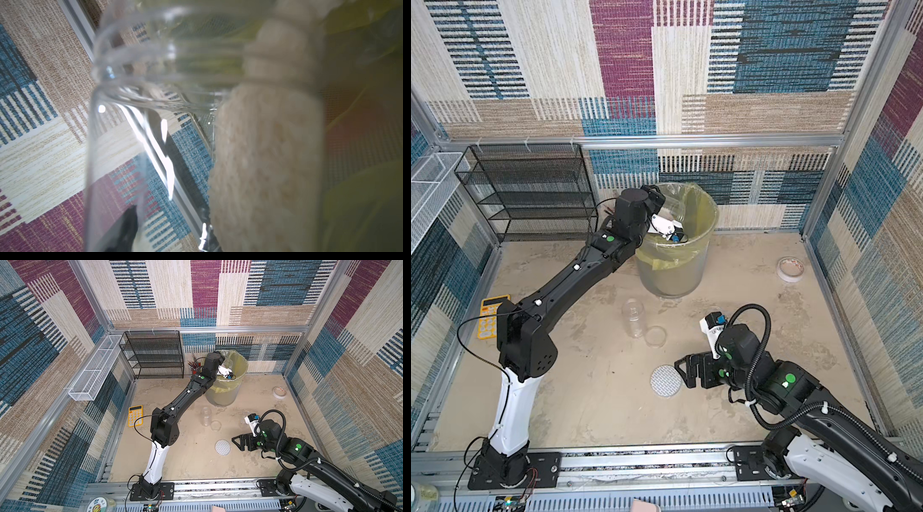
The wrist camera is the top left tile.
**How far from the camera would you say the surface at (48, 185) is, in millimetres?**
roughly 312 millimetres

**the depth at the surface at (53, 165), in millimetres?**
roughly 310 millimetres

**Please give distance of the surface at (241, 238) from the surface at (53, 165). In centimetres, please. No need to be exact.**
roughly 41 centimetres

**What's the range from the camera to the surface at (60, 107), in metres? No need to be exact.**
roughly 0.30 metres

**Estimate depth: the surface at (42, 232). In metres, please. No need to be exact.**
roughly 0.32 metres

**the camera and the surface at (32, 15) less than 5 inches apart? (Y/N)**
N

